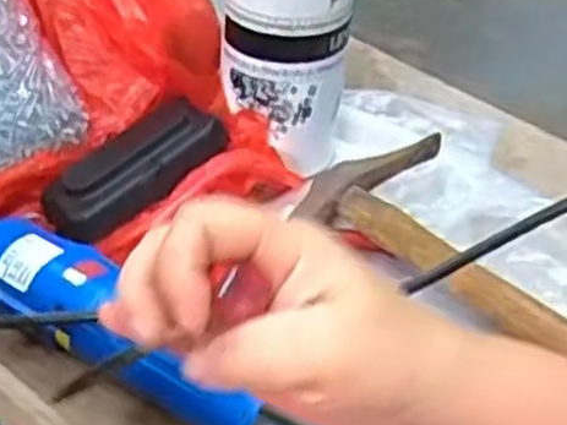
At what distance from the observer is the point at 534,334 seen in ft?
1.635

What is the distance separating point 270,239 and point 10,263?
20.4 centimetres

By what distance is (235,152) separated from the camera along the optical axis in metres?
0.565

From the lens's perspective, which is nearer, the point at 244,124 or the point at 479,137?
the point at 244,124

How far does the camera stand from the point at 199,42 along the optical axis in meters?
0.573

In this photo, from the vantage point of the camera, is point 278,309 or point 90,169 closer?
point 278,309

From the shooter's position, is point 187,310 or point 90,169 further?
point 90,169

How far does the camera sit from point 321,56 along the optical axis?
0.548 metres

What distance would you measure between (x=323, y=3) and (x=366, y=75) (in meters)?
0.201

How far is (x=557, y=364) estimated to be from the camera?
0.338 m

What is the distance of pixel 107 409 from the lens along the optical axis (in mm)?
463

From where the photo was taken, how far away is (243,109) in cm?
56.8

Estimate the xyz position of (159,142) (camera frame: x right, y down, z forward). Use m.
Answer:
(-0.070, -0.040, 0.548)

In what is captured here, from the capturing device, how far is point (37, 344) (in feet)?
1.570

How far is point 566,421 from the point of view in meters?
0.324

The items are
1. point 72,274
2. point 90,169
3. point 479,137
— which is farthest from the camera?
point 479,137

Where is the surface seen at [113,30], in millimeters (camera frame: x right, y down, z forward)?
(-89, -96, 502)

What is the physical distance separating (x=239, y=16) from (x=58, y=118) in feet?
0.393

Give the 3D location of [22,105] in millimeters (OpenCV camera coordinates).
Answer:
(-144, -59, 529)

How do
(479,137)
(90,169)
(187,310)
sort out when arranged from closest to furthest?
1. (187,310)
2. (90,169)
3. (479,137)

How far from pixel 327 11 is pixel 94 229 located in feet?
0.574

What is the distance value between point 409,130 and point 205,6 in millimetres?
153

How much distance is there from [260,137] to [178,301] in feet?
0.907
